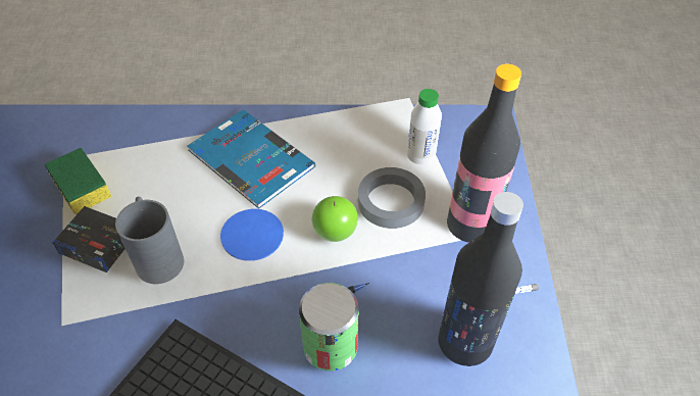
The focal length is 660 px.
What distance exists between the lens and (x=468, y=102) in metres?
2.323

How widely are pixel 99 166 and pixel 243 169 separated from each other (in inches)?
9.61

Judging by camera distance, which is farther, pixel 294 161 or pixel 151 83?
pixel 151 83

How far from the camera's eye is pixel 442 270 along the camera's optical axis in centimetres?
96.9

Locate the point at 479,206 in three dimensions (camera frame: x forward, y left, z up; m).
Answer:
(0.932, -0.184, -0.012)

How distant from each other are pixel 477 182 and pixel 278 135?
389 millimetres

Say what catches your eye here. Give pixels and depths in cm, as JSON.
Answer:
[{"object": "box", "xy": [91, 240], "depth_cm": 96.5}, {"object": "can", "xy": [329, 326], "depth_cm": 78.8}, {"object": "mug", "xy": [155, 250], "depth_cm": 89.3}, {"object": "bottle", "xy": [483, 287], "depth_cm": 72.7}]

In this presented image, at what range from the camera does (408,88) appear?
2.370 m

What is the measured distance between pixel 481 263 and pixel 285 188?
0.438m

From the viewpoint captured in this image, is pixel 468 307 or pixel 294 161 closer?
pixel 468 307

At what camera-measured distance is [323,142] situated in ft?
3.722

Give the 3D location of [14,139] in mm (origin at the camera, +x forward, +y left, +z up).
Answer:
(1138, 581, 101)

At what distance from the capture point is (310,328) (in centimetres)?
78.9

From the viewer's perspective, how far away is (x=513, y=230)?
0.682 meters

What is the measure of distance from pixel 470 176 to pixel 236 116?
46.4 centimetres

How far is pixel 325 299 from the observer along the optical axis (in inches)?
31.94

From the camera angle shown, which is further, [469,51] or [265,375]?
[469,51]

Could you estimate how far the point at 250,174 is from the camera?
42.24 inches
